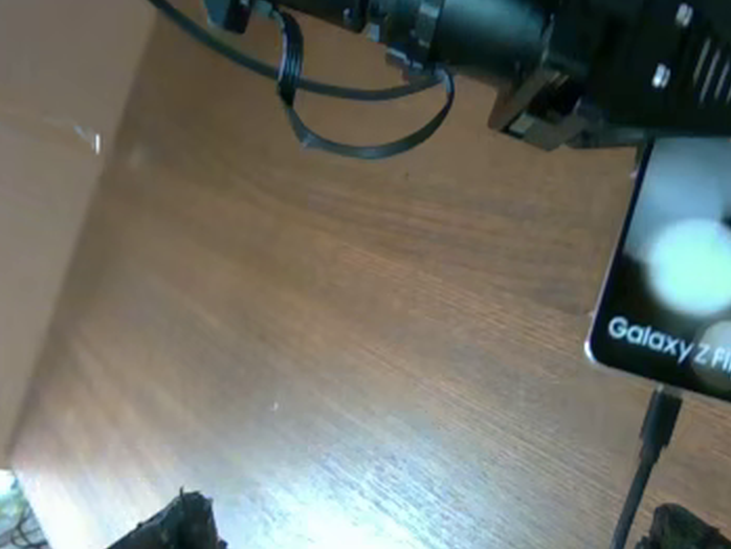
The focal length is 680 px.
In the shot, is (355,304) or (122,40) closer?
(355,304)

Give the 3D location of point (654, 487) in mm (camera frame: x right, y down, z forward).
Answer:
(115, 84, 257)

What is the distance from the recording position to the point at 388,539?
1.168ft

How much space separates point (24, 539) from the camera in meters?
2.403

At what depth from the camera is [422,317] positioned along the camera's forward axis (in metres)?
0.377

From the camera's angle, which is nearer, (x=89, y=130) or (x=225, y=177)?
(x=225, y=177)

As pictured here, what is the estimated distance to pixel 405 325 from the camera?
38.6cm

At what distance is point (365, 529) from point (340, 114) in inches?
10.99

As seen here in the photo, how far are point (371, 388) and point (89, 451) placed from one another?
1.281 ft

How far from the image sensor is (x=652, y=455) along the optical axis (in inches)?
10.14

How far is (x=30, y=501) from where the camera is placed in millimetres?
747

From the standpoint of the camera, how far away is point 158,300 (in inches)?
24.91

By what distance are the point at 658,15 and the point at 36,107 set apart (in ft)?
2.402

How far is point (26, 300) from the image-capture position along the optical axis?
32.18 inches

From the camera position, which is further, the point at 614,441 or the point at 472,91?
the point at 472,91

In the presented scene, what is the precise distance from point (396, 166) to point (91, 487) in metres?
0.432

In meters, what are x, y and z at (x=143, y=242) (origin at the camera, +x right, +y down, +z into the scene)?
(-0.214, -0.032, 0.689)

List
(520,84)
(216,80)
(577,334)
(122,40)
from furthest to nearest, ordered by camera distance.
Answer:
(122,40), (216,80), (577,334), (520,84)

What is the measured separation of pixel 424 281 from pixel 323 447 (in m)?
0.120

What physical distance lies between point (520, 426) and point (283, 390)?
0.192 meters

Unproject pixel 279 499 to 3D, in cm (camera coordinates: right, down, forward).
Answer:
(-5.3, 14.1, 43.3)

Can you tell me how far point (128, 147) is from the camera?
78.1 centimetres

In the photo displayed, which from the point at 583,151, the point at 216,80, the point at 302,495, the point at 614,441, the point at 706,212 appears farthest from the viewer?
the point at 216,80
